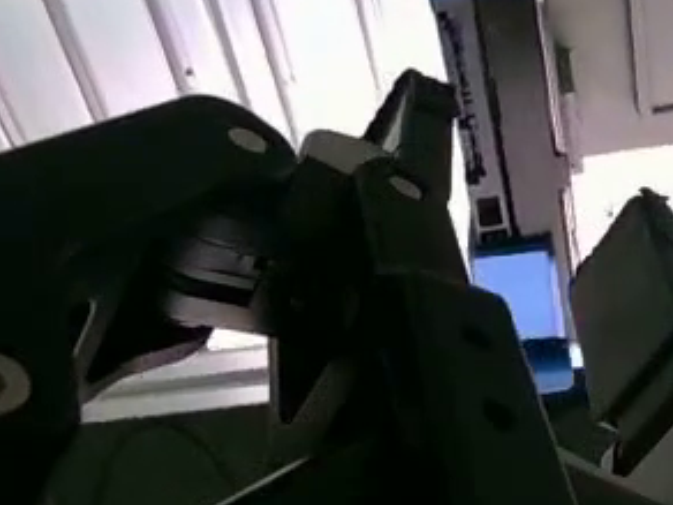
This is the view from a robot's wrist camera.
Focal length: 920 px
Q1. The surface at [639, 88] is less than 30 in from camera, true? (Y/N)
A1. Y

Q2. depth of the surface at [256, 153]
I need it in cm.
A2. 10.7 cm

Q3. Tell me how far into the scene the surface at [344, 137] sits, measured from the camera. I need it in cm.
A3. 12.6 cm

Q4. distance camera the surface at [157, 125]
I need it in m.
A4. 0.104 m

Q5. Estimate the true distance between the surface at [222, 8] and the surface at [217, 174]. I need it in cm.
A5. 27.5 cm

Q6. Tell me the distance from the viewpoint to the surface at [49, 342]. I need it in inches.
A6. 2.9 in

